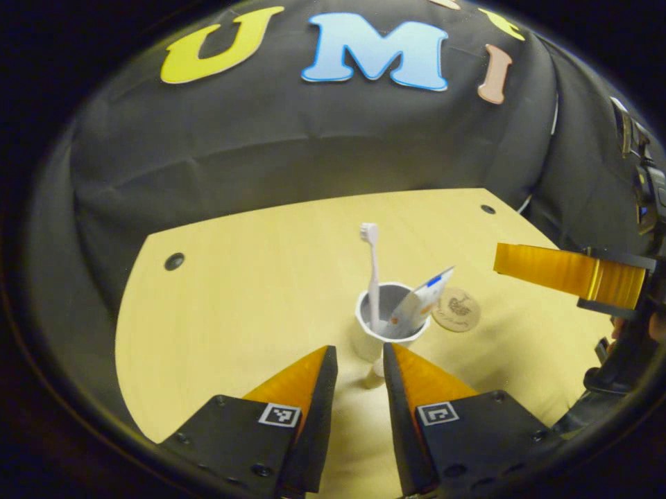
Pixel (382, 285) is at a depth of 25.5 cm.
The distance from the camera to pixel (470, 351) is 27.4 cm.
From the camera's viewpoint, the closer of pixel (427, 274) and pixel (506, 160) is pixel (427, 274).
In this image, the depth of pixel (182, 193) is roughly 51.2 cm.
In this image, the depth of pixel (483, 151) is roughly 61.1 cm.
Straight-line distance, pixel (427, 274) to pixel (182, 193): 67.4 cm.
From the lens, pixel (498, 206) is about 65.2 cm away.
The distance of pixel (506, 160) from pixel (470, 351) is about 88.9 cm.
